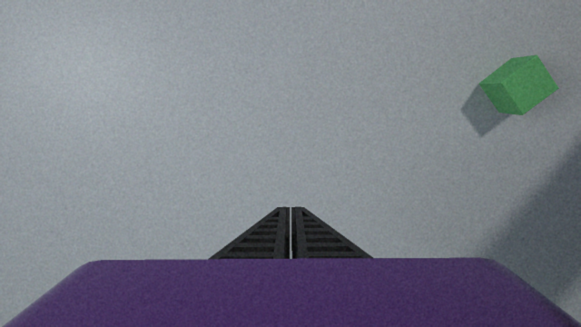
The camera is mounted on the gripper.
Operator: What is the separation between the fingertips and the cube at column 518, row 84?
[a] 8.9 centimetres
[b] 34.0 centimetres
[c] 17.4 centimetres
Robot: c
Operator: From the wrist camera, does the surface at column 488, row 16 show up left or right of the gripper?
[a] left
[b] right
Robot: b
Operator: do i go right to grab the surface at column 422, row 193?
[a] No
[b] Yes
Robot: b
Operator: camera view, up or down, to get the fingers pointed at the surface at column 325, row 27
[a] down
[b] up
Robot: b
